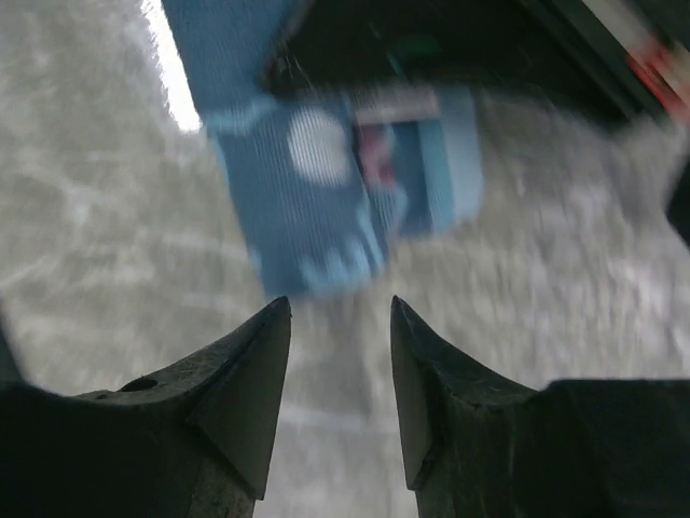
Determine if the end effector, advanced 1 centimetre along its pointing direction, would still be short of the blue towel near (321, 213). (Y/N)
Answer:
Y
